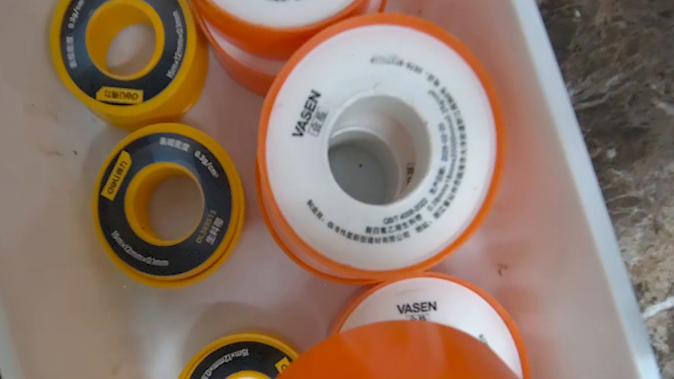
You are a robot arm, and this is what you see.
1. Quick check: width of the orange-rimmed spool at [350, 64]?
7 cm
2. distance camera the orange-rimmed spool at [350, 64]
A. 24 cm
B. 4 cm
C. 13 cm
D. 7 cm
C.
